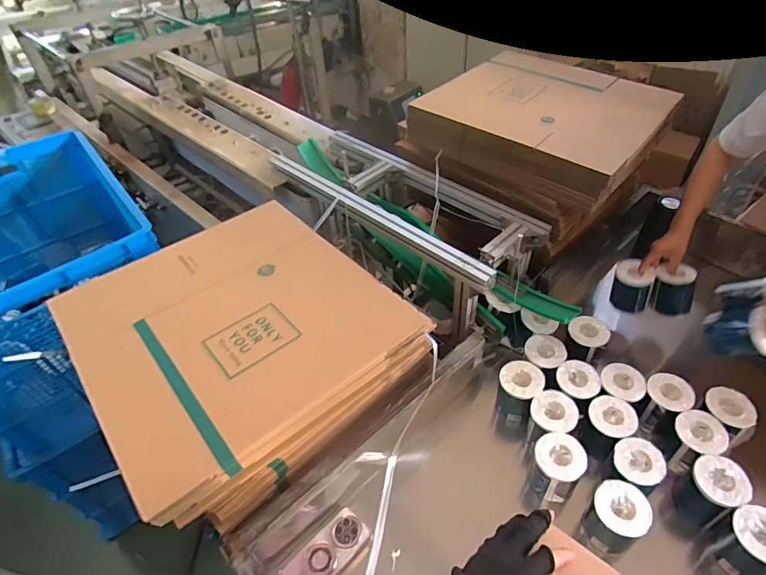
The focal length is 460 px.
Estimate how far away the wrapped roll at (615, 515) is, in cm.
85.3
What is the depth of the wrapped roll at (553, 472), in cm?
93.8
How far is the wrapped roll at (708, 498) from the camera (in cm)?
89.4
